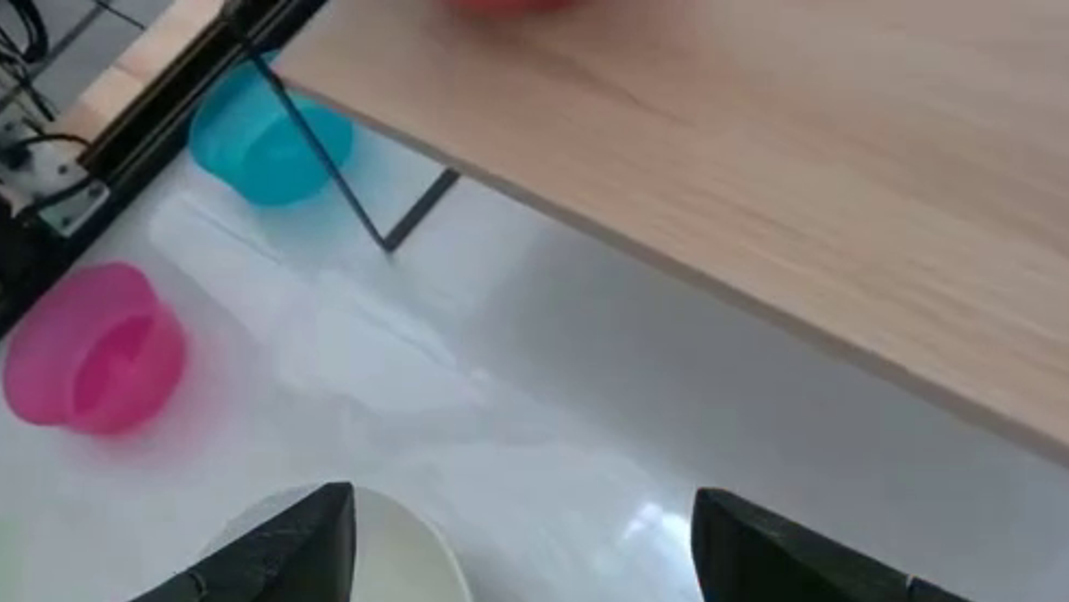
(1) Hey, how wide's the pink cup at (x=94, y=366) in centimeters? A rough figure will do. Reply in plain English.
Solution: I'd estimate 13 cm.
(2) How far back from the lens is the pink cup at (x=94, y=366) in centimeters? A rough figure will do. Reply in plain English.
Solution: I'd estimate 51 cm.
